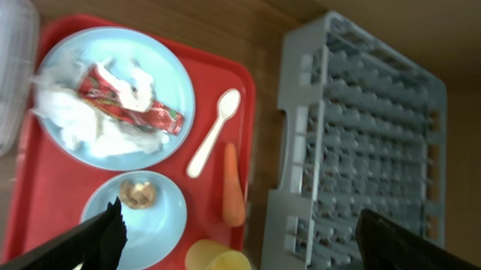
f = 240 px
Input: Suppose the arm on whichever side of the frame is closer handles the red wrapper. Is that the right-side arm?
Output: no
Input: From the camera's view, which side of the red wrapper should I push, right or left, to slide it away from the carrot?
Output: right
